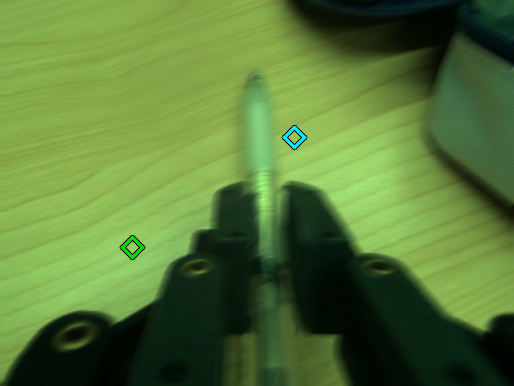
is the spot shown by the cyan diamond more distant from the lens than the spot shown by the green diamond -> Yep
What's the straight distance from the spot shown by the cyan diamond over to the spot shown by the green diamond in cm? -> 7.2
